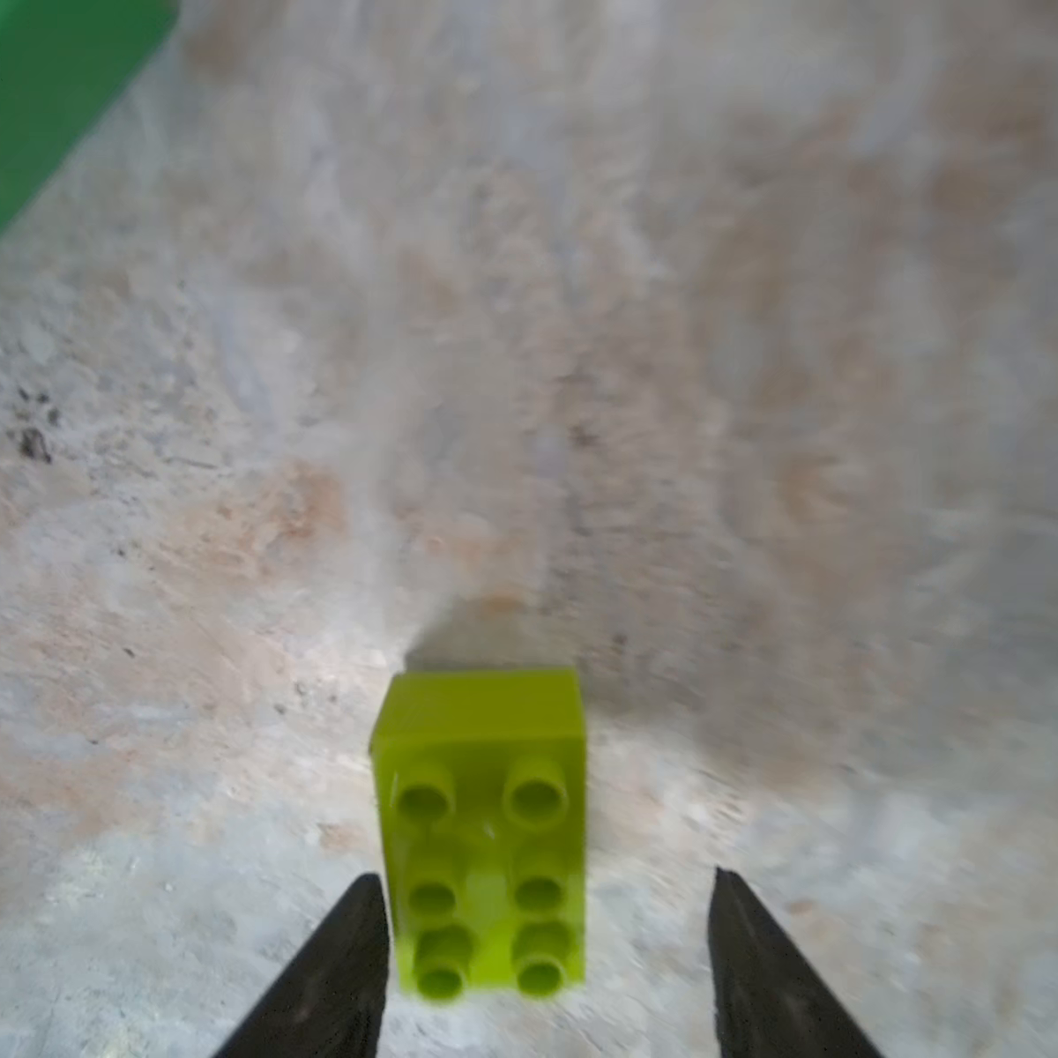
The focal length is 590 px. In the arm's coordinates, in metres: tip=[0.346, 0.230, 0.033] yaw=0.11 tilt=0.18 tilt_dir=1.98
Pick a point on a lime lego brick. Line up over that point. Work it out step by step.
Lime lego brick: at (480, 751)
Spot straight below the gripper: (546, 895)
Error right in the picture ≈ -0.010 m
Error up in the picture ≈ 0.026 m
Picture right, in the arm's axes = (cos(yaw), sin(yaw)) = (cos(0.11), sin(0.11)) = (0.994, 0.110)
Picture up, in the arm's axes = (-sin(yaw), cos(yaw)) = (-0.110, 0.994)
Move = error right · picture right + error up · picture up = -0.010 · (0.994, 0.110) + 0.026 · (-0.110, 0.994) = (-0.013, 0.025) m
Goal = tip + move = (0.346, 0.230) + (-0.013, 0.025) = (0.333, 0.255) m
Distance to move = √((-0.013)² + 0.025²) = 0.028 m
Lined up before moving (within 0.02 m)? 0.028 ≥ 0.02, so no
